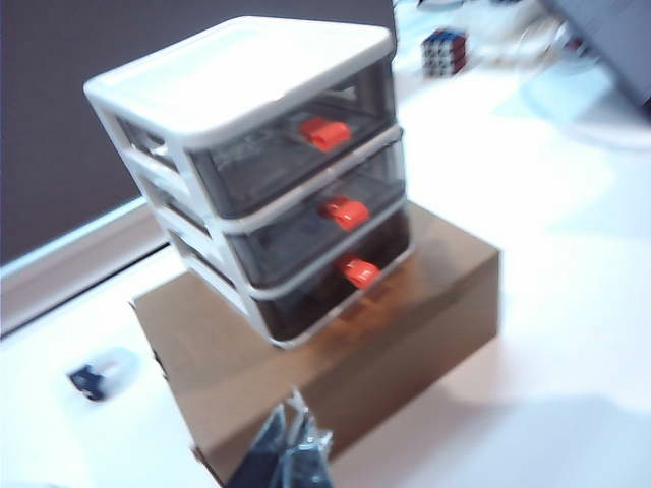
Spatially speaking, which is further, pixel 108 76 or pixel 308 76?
pixel 108 76

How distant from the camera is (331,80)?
9.37 inches

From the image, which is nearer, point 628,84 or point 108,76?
point 108,76

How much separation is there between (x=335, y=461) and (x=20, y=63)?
0.531 meters

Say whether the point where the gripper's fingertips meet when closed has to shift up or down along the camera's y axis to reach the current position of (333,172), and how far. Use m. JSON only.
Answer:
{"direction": "up", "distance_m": 0.079}

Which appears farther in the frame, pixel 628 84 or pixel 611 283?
pixel 628 84

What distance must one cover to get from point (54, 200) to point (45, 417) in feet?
0.993

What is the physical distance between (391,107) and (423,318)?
141mm

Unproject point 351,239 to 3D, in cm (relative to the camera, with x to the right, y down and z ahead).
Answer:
(1.1, -0.4, 29.0)

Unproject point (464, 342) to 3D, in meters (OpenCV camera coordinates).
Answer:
(0.100, 0.075, 0.356)

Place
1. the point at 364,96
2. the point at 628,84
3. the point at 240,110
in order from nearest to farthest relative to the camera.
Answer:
the point at 240,110 → the point at 364,96 → the point at 628,84

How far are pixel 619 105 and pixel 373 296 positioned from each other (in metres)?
0.509

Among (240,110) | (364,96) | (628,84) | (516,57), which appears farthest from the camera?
(516,57)

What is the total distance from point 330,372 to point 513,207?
314 mm

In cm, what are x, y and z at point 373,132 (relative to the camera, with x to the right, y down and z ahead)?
(2.4, -6.7, 27.4)

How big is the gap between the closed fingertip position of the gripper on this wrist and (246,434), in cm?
18.9

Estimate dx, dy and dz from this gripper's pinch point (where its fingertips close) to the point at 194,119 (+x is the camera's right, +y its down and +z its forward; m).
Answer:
(-0.056, -0.097, 0.123)

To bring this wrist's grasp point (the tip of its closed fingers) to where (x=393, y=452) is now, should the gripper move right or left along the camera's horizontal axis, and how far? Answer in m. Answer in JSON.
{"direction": "right", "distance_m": 0.050}

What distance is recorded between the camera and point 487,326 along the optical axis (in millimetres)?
365

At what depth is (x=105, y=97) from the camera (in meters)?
0.280

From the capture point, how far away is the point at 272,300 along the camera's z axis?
28.0 centimetres

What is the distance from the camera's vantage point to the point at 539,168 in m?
0.544

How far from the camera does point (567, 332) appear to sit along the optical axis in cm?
36.8

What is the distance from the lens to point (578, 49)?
733 mm

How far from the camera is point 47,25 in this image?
1.676 ft

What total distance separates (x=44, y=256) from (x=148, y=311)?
0.368 m

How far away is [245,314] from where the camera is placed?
0.314 meters
